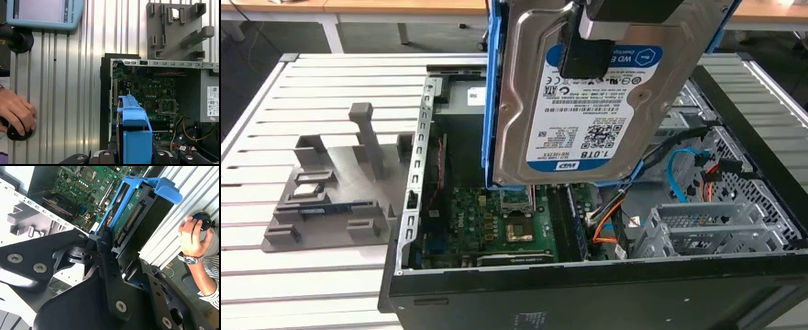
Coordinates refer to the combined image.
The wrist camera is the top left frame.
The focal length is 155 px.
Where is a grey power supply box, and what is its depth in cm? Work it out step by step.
Position in the image: (213, 98)
Edges: (202, 69), (202, 122)
Size in pixels = 122 − 69 = 53 px
True size ≈ 13.8 cm
Distance = focal length × true size ÷ size in pixels = 155 × 13.8 ÷ 53 = 40.4 cm
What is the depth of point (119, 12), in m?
0.541
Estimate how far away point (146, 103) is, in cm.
52.5
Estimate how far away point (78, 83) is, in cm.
52.2
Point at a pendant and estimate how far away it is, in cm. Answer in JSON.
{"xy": [40, 8], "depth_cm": 48.1}
